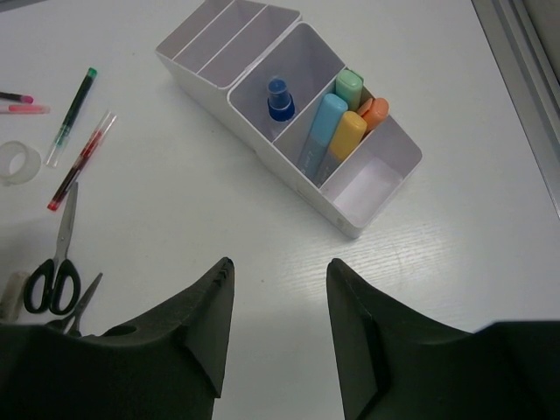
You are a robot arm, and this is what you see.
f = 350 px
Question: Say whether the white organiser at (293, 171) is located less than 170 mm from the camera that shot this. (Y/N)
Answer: N

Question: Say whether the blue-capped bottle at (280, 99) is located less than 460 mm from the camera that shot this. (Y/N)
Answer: Y

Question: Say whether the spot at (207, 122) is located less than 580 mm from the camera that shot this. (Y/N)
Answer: Y

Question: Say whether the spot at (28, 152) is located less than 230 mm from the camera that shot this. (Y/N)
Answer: N

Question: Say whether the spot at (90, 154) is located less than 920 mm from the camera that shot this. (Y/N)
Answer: Y

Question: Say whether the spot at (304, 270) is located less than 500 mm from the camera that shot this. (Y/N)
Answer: Y

